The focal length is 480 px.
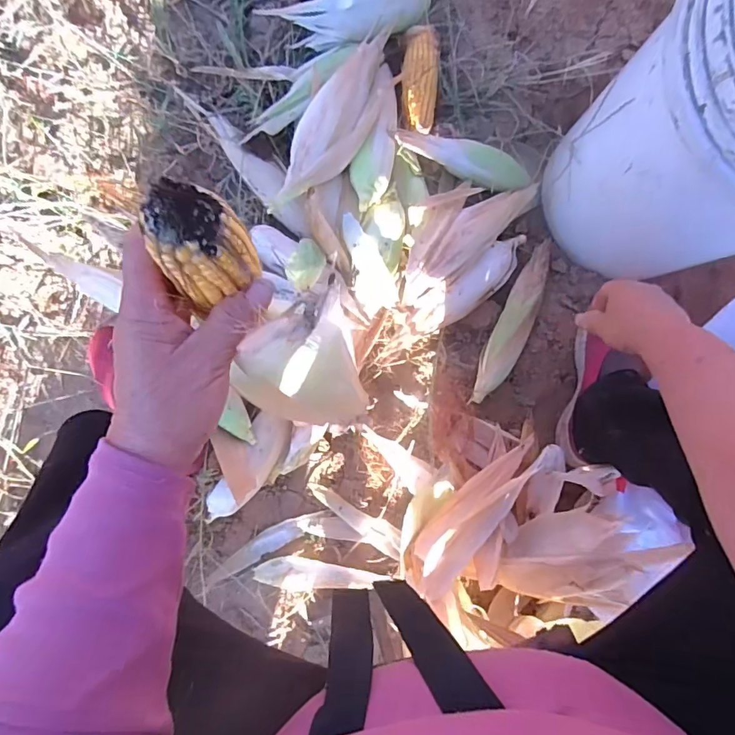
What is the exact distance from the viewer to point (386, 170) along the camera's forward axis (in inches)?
26.05

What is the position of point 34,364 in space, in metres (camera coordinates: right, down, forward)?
(-0.508, -0.005, 0.736)

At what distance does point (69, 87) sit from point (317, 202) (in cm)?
38.6

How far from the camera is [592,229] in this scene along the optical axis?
0.66m

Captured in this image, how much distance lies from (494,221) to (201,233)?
0.54 meters

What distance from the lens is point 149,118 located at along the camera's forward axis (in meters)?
0.69

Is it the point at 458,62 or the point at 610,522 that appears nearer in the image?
the point at 610,522

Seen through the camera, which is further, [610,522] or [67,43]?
[67,43]

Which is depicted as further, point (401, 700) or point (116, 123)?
point (116, 123)

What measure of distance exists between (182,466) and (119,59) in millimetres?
677

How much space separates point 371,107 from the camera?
0.67 m

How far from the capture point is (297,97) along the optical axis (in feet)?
2.23

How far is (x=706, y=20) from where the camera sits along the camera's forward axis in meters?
0.41

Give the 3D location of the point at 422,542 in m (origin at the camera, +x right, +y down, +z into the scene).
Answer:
(0.074, 0.233, 0.641)

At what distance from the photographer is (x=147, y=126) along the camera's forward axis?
2.247 ft

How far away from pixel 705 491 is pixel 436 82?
659mm

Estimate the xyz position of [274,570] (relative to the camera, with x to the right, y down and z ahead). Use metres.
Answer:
(-0.146, 0.319, 0.756)

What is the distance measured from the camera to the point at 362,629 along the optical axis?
367 mm

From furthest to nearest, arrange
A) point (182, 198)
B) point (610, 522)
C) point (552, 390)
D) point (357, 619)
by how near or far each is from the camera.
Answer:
point (552, 390) > point (610, 522) > point (357, 619) > point (182, 198)

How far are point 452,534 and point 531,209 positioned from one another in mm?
500

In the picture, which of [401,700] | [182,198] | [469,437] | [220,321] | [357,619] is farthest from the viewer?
[469,437]

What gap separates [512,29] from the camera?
2.331 feet

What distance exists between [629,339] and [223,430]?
53.2cm
